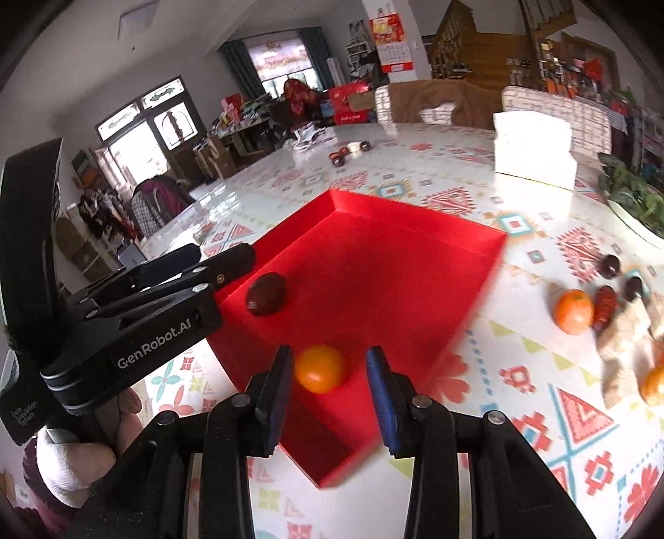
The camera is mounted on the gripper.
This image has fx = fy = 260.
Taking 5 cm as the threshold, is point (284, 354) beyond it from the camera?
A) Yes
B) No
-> A
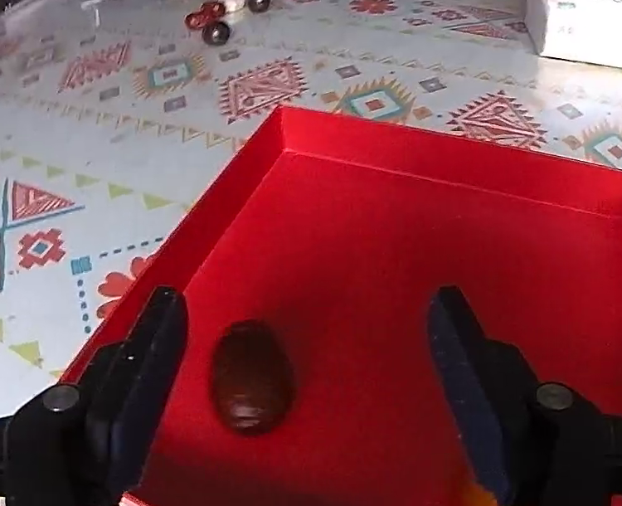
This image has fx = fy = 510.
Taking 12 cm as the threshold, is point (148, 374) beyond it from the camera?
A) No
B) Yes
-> A
